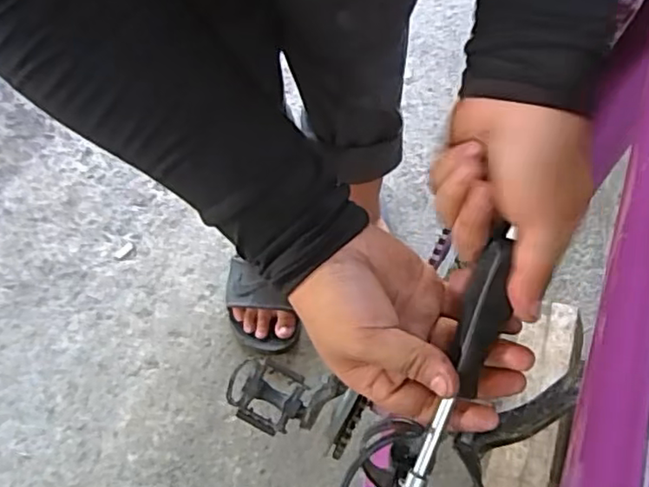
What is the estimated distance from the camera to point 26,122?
1189 millimetres

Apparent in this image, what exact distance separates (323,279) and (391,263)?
4.6 cm

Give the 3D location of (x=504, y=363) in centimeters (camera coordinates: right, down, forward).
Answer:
(9.3, 6.2, 31.3)

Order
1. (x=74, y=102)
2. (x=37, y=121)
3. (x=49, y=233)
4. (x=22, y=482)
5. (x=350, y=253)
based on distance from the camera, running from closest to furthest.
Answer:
(x=74, y=102) < (x=350, y=253) < (x=22, y=482) < (x=49, y=233) < (x=37, y=121)

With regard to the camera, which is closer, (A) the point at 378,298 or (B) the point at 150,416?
(A) the point at 378,298

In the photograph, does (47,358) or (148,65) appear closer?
(148,65)

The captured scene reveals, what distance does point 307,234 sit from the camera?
1.039ft

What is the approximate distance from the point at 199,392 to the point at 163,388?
0.051 metres

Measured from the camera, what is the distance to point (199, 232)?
105.8cm

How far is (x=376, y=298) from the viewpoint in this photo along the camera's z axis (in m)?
0.312

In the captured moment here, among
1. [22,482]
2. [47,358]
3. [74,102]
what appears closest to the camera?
[74,102]

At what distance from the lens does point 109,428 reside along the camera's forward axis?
2.860 feet

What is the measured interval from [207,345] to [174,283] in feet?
0.404

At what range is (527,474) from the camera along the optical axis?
0.727 metres

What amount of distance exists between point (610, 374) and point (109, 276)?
3.140 ft

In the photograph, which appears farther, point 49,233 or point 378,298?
point 49,233

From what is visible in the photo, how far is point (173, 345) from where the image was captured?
92.7 centimetres

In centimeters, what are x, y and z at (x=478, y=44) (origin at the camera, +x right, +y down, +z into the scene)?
(7.7, -10.0, 31.0)

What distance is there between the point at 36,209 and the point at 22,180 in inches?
2.80

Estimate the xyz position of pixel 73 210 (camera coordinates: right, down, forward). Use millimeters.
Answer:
(-426, -55, 1067)

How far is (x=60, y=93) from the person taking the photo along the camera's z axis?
0.933ft

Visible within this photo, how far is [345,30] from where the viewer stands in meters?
0.621

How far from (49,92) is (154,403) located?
26.55 inches
